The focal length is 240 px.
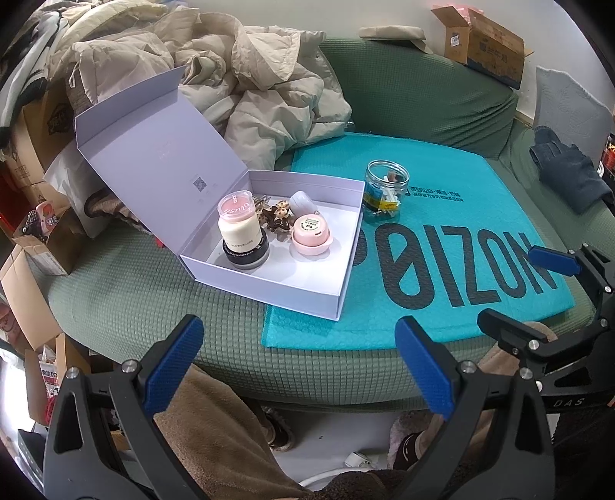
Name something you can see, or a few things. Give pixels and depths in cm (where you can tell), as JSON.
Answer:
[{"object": "box", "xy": [308, 285]}, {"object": "brown trinket", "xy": [279, 219], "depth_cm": 36.0}]

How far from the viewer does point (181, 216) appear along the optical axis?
0.30 metres

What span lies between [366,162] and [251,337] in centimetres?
46.4

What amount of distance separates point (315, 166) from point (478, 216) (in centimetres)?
39.0

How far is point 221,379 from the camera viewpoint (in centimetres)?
27.2

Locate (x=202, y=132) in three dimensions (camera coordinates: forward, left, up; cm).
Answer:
(34.9, 16.9, 19.5)

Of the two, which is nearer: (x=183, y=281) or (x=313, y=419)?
(x=183, y=281)

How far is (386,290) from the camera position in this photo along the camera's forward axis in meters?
0.30

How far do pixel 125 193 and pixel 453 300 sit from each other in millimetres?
474

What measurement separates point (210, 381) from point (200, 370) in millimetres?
41

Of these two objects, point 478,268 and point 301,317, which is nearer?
point 301,317

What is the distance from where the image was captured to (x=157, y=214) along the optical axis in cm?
27.3

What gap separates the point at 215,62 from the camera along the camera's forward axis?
0.36m

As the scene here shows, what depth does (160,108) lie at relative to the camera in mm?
288

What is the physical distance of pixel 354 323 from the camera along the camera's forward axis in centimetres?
27.4

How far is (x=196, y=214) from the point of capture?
0.32 metres

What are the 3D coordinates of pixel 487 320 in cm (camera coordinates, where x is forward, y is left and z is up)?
(10.6, -11.5, -4.6)

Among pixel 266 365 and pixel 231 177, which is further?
pixel 231 177
